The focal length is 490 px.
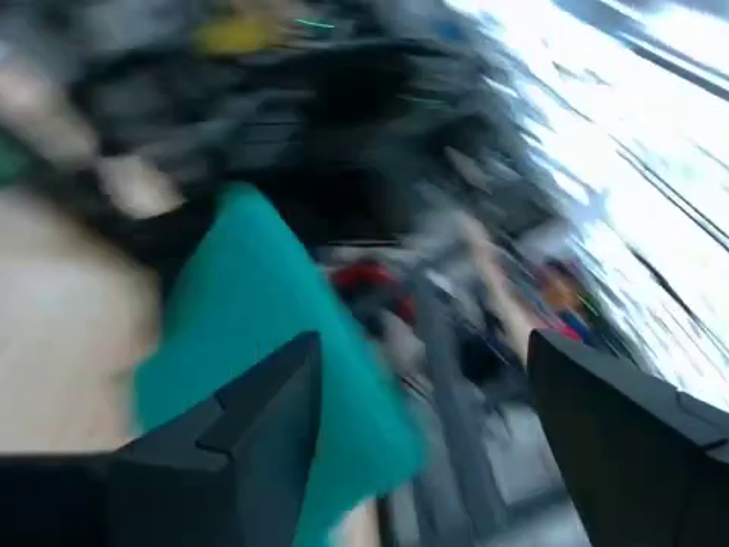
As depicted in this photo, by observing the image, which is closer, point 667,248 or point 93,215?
point 93,215

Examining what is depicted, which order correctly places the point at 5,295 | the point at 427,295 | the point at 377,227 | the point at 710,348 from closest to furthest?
1. the point at 377,227
2. the point at 5,295
3. the point at 427,295
4. the point at 710,348

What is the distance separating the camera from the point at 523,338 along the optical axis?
1584mm

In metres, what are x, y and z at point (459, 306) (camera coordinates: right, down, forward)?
(0.414, 0.142, 2.127)

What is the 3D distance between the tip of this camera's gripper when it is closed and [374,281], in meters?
2.575

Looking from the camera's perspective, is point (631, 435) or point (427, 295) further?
point (427, 295)

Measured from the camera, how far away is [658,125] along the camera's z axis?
3281mm

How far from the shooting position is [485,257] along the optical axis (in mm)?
1932

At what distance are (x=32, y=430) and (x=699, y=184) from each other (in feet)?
12.489

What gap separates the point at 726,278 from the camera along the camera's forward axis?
3.083 metres

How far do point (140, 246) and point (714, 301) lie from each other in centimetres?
357.7

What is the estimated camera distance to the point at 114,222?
0.568 metres

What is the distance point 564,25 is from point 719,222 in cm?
174.8

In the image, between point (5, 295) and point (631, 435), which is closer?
point (631, 435)

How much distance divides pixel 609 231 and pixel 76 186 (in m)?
3.554

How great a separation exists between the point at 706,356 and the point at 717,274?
54.1 centimetres

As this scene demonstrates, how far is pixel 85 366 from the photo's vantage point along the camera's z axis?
467 mm

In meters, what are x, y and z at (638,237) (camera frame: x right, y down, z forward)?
(1.907, -0.248, 3.344)

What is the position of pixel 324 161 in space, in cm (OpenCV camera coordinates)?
(-1.7, -4.8, 20.9)

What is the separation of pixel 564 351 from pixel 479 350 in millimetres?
2060

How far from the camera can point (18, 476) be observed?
0.113ft

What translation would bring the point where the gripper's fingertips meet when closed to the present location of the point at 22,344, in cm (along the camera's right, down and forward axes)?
(-31.0, 4.4, 31.8)

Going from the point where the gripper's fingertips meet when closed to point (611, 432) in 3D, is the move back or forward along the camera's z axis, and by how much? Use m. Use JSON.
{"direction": "back", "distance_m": 0.035}

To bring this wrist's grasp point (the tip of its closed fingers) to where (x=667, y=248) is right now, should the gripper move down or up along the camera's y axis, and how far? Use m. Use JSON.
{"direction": "up", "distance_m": 0.188}

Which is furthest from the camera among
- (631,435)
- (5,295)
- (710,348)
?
(710,348)

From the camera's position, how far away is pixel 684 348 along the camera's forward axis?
10.167 ft

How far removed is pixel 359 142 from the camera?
0.702ft
